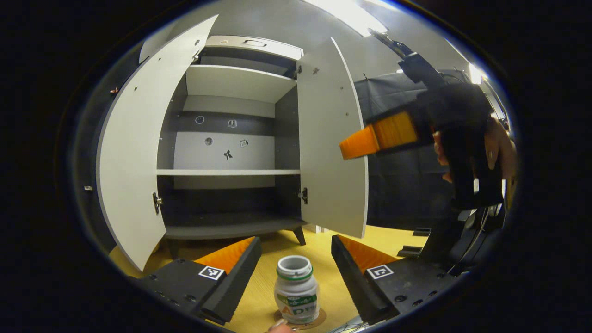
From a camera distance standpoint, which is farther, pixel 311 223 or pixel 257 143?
pixel 257 143

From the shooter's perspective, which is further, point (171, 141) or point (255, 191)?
point (255, 191)

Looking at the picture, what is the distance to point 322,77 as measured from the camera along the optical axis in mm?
409

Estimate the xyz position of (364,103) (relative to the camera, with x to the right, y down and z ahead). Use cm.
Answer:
(63.2, -66.8, 111.6)

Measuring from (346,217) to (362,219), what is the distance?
50 mm

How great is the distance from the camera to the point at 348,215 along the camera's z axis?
1.116 feet

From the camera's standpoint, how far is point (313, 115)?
46.0cm

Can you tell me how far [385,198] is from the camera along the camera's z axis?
3.389 ft

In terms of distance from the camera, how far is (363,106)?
113.3 cm

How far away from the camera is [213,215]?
530mm

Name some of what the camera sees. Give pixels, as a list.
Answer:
- coaster [319,317]

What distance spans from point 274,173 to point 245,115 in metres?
0.43

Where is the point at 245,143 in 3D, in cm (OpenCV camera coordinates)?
(-24.1, -13.7, 68.3)

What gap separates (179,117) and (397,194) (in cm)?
152.3

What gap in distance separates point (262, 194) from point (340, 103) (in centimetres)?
55.6

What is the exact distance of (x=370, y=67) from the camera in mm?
1069

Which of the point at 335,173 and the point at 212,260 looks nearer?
the point at 212,260

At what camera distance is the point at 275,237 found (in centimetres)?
63.0
